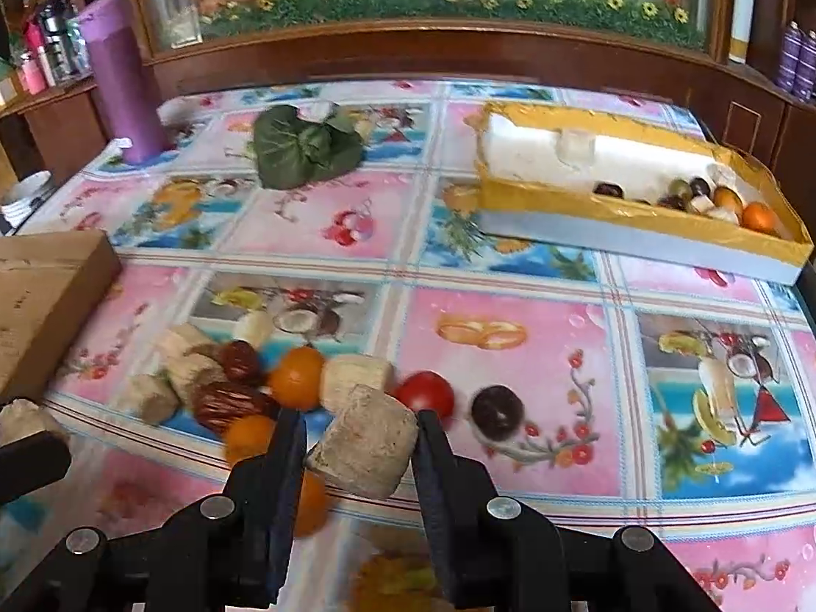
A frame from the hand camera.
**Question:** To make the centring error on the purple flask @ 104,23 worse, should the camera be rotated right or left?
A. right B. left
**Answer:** A

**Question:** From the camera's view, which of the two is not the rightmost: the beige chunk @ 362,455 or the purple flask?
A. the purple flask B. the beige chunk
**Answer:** A

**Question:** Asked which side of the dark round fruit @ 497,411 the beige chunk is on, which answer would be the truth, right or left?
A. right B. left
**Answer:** B

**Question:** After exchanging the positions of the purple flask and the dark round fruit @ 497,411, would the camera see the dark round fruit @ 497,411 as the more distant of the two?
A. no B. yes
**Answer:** B

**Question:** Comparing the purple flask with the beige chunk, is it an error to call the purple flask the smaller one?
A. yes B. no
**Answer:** A

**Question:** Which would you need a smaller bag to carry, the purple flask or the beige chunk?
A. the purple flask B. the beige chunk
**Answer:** B

